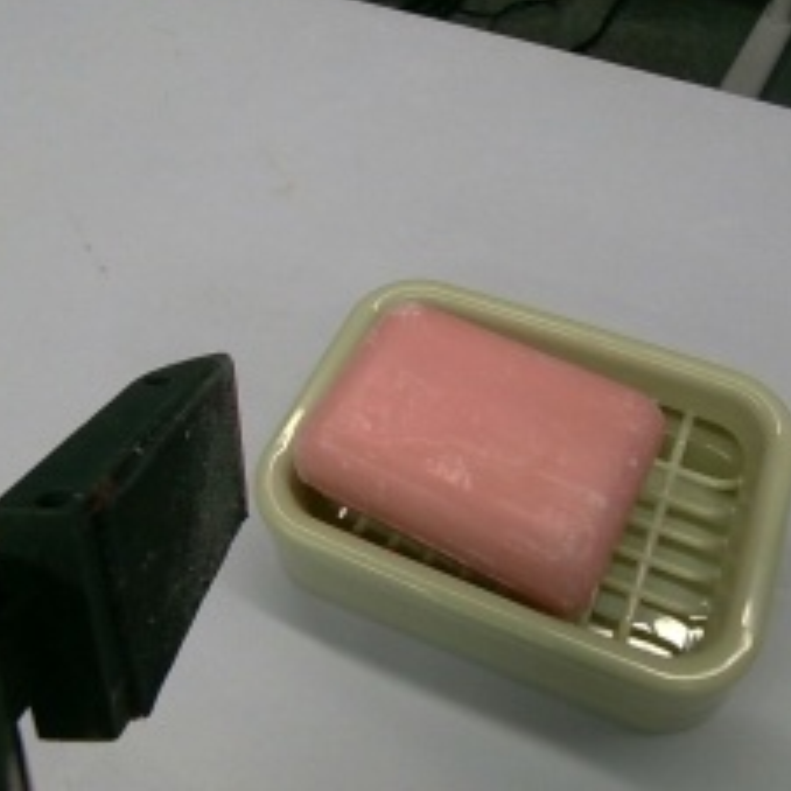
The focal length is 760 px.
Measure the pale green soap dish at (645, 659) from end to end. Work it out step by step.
Physical size ≈ 12.0 cm
Edge pixels: (302, 396), (770, 583)
Size in pixels = √((770 − 302)² + (583 − 396)²) = 504 px
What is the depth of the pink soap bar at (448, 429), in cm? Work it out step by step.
Physical size ≈ 7.4 cm
Edge pixels: (339, 374), (624, 517)
Size in pixels = √((624 − 339)² + (517 − 374)²) = 319 px
Distance from the camera = focal length × physical size / size in pixels = 760 × 7.4 / 319 = 17.6 cm
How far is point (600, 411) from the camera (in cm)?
17.6
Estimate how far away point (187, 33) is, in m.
0.351
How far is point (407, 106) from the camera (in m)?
0.315
